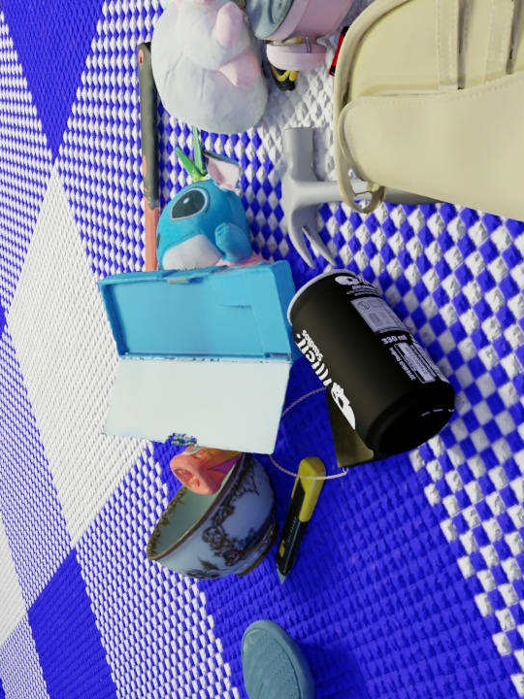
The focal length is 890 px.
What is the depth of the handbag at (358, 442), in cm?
84.0
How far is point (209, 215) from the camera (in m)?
0.85
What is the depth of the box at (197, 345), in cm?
86.7
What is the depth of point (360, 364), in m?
0.68
